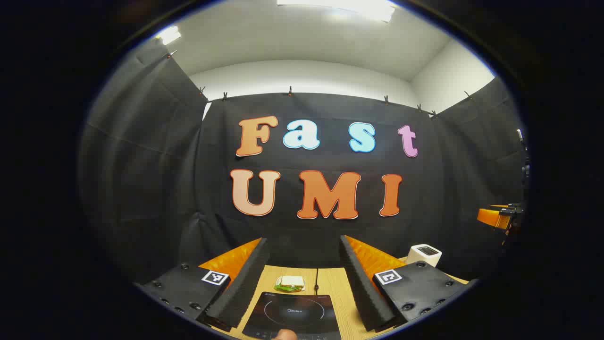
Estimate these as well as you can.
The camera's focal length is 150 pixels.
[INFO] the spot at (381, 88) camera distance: 165.5 cm
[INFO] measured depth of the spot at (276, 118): 95.3 cm
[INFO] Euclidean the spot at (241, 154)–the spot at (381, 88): 211.3 cm
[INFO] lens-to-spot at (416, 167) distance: 83.5 cm
